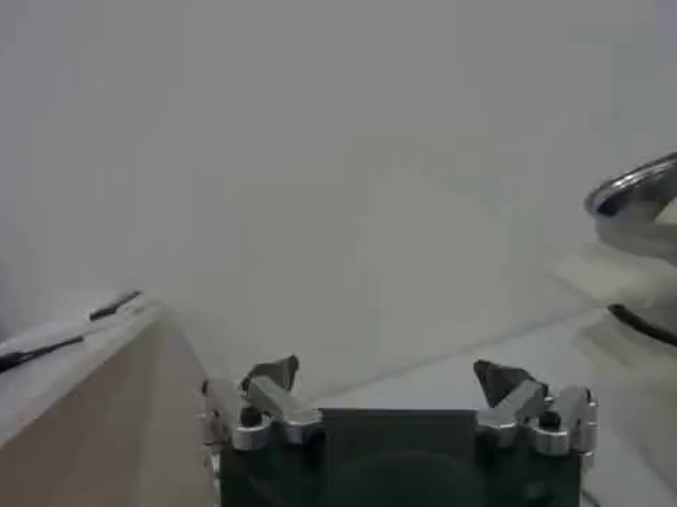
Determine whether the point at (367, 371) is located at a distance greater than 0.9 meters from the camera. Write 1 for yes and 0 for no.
0
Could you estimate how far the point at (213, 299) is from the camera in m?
roughly 0.628 meters
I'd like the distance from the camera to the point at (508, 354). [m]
roughly 0.587 meters
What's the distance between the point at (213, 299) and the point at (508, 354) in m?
roughly 0.402 meters
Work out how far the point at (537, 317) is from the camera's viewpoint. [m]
roughly 0.626 meters
